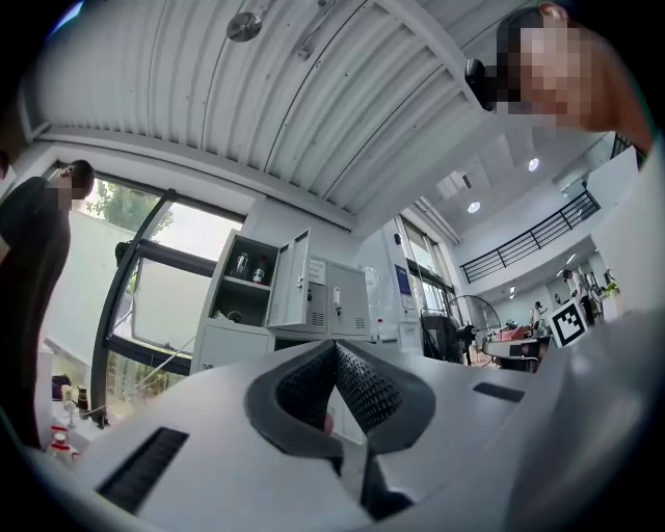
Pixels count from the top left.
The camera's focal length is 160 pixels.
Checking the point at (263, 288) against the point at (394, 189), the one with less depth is the point at (263, 288).
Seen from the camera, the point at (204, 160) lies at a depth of 111 cm.
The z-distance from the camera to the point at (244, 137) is 113 cm.
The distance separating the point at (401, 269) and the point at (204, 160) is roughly 288 cm.
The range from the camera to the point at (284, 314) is 60 cm.
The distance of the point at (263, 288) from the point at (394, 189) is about 157 cm.
